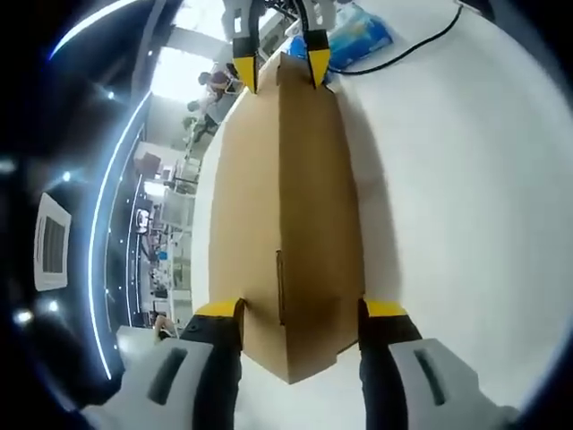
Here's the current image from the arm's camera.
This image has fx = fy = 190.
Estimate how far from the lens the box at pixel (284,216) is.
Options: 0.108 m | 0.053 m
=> 0.108 m
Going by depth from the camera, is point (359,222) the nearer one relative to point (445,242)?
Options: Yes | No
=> No
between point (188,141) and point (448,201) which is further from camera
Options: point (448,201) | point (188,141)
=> point (188,141)
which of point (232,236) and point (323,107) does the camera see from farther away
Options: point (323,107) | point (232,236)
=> point (323,107)
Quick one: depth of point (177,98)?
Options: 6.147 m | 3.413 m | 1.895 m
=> 3.413 m
